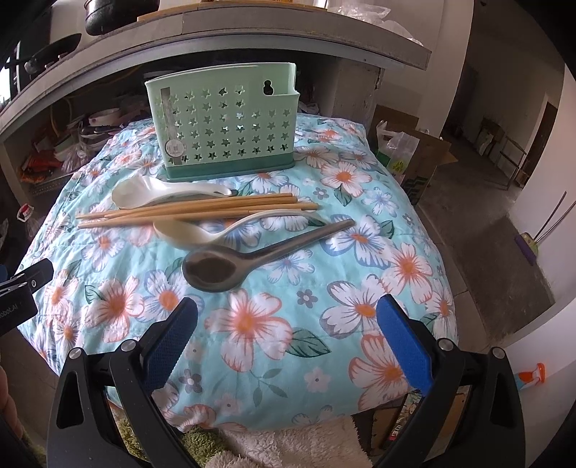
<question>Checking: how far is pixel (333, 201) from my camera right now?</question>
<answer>0.253 m</answer>
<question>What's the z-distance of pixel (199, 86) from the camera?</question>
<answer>0.182 m</answer>
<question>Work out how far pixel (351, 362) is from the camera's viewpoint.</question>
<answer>0.142 m</answer>
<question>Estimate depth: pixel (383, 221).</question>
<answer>0.238 m</answer>
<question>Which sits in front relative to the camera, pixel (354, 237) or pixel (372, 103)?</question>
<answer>pixel (354, 237)</answer>
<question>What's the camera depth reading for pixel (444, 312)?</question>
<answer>0.172 m</answer>
